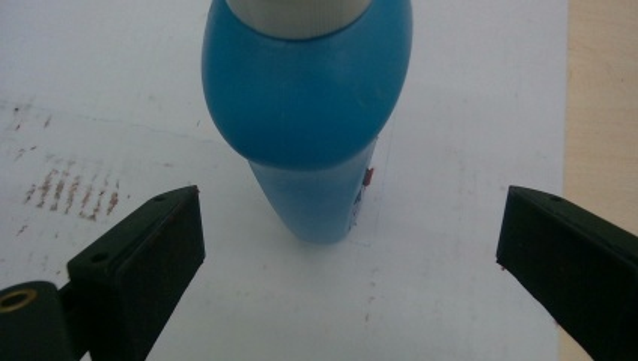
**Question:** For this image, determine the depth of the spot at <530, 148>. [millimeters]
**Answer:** About 237 millimeters from the camera.

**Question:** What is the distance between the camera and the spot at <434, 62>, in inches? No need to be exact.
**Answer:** Roughly 10 inches from the viewpoint.

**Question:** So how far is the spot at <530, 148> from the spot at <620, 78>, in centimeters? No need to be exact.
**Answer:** That's roughly 12 centimeters.

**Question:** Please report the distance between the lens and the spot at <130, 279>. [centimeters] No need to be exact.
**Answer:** The depth is 6 centimeters.

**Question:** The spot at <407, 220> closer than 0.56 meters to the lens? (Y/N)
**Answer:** Y.

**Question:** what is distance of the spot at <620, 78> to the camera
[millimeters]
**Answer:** Depth: 268 millimeters.

